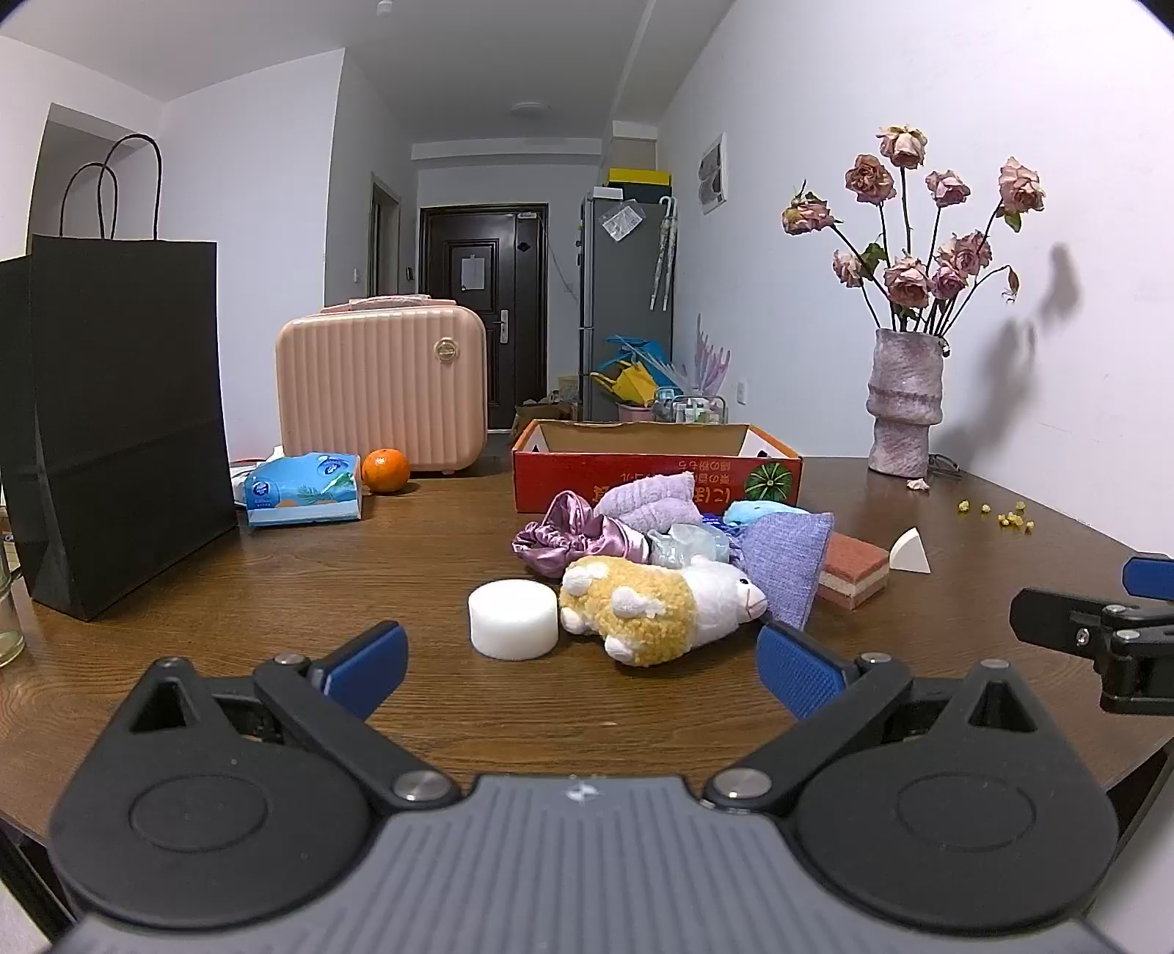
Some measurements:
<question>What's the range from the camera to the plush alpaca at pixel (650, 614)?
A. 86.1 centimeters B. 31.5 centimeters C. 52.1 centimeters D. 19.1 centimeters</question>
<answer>B</answer>
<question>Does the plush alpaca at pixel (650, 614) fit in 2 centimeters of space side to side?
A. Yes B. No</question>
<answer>B</answer>
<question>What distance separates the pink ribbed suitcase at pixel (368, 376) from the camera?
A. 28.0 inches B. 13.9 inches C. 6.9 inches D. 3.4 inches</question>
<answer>A</answer>
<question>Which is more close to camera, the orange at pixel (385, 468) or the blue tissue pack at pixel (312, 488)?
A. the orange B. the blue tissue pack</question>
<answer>B</answer>
